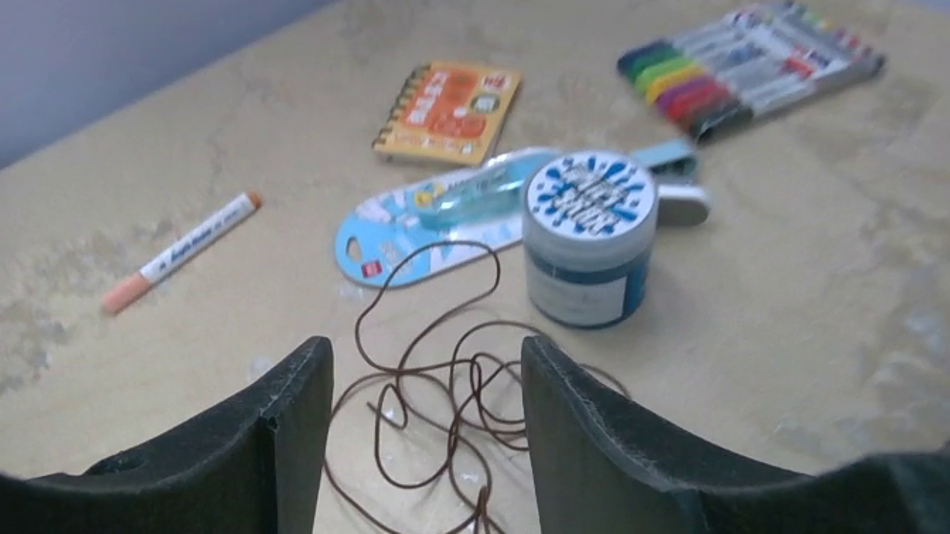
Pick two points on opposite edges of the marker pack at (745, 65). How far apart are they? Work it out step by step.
True size ≈ 14.6 cm
Opposite edges: (648, 104), (842, 28)
Apparent size = √((842 - 648)² + (104 - 28)²) = 208 px
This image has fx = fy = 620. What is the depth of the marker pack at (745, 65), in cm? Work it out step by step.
Depth = focal length × true size / apparent size = 620 × 14.6 / 208 = 43.5 cm
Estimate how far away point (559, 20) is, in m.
0.51
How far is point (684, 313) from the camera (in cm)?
32.2
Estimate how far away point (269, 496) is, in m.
0.09
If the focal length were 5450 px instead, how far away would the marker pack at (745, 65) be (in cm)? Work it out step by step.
Depth = focal length × true size / apparent size = 5450 × 14.6 / 208 = 382.5 cm
